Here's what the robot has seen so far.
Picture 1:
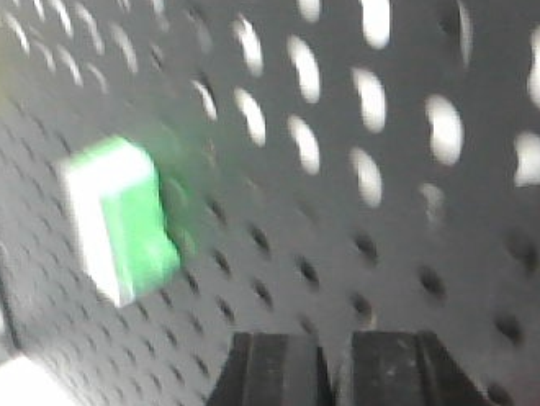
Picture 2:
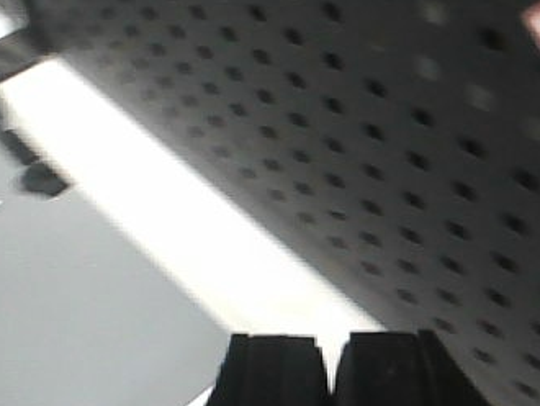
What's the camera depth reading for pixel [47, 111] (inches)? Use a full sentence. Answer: In this image, the depth of pixel [47, 111] is roughly 15.5 inches.
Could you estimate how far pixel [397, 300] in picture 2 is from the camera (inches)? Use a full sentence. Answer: Along the camera's viewing axis, pixel [397, 300] in picture 2 is 10.6 inches out.
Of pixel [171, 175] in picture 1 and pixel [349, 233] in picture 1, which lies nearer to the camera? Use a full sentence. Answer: Between pixel [171, 175] in picture 1 and pixel [349, 233] in picture 1, the one that comes first in depth is pixel [349, 233] in picture 1.
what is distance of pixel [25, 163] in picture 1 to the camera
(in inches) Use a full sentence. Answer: Seen from the camera, pixel [25, 163] in picture 1 lies at a depth of 12.3 inches.
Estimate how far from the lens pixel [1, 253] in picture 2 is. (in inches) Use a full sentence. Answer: The camera depth at pixel [1, 253] in picture 2 is 55.4 inches.
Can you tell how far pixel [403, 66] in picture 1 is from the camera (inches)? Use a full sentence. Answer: From the lens, pixel [403, 66] in picture 1 is about 5.7 inches away.
